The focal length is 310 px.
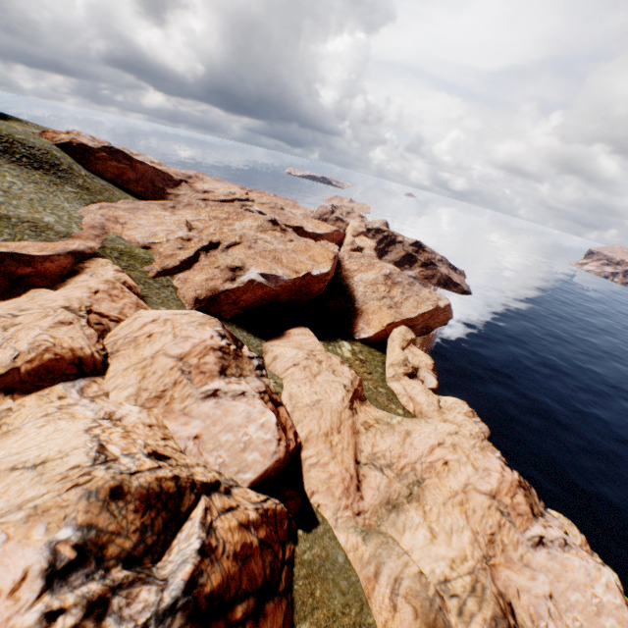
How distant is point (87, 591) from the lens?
9234 millimetres

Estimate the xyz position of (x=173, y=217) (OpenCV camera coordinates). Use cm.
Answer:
(-2384, -1636, 5316)

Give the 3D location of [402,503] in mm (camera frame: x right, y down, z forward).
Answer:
(6628, 14172, 23438)

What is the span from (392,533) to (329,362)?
16.6m

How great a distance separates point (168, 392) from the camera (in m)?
21.5

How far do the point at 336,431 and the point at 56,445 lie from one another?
1922 cm

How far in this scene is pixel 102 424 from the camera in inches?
605

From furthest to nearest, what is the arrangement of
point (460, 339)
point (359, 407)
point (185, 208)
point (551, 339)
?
point (551, 339), point (460, 339), point (185, 208), point (359, 407)

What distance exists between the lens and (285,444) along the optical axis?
20359 mm

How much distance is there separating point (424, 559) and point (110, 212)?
55.4m

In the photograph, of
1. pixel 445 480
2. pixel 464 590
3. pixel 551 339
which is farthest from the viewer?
pixel 551 339

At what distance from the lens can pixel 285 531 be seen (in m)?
18.3

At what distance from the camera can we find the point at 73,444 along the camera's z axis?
1269 centimetres

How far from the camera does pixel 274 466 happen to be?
19.7 meters

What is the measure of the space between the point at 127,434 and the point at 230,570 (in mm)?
7724

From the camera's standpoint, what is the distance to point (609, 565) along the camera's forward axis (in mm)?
30562

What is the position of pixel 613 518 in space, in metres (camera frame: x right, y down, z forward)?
(33.83, 23.09, 35.44)

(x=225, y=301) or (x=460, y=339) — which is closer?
(x=225, y=301)

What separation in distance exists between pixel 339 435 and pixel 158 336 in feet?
54.6

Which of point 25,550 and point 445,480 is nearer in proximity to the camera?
point 25,550

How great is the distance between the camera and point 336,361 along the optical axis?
115ft

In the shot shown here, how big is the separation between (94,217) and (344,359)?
39.8m

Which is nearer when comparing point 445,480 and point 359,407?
point 445,480
